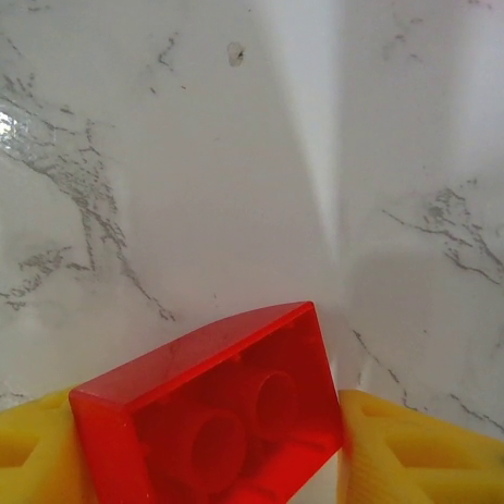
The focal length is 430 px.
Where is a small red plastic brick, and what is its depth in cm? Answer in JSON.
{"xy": [224, 416], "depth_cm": 7.2}
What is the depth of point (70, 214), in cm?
9.5
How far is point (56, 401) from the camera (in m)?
0.083
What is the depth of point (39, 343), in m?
0.095
